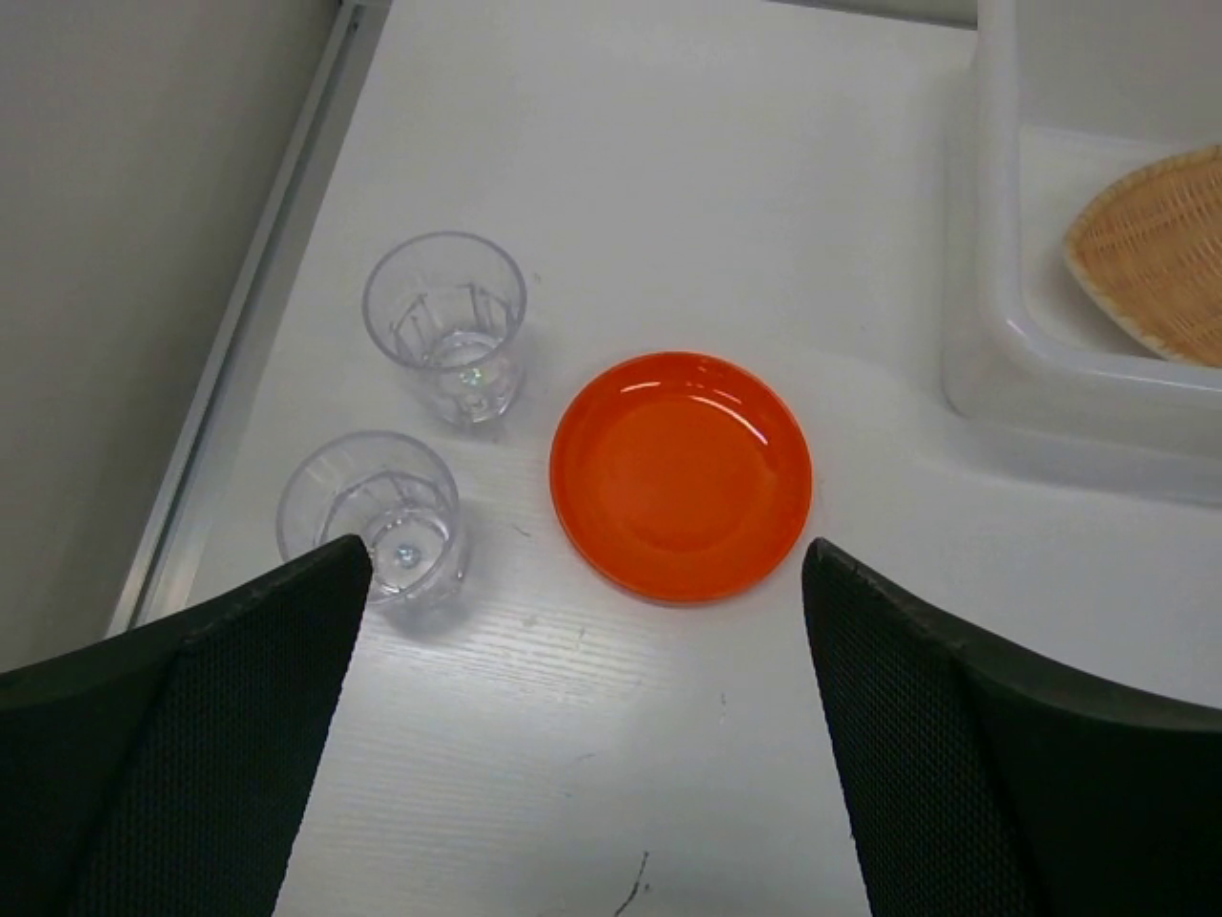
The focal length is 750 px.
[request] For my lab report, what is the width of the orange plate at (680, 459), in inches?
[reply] I'd estimate 5.9in.
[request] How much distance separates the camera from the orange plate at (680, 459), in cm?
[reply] Somewhere near 44.5cm.
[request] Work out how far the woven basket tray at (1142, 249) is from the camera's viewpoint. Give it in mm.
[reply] Estimated at 497mm.
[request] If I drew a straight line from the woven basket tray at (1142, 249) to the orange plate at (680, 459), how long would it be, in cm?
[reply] I get 34.9cm.
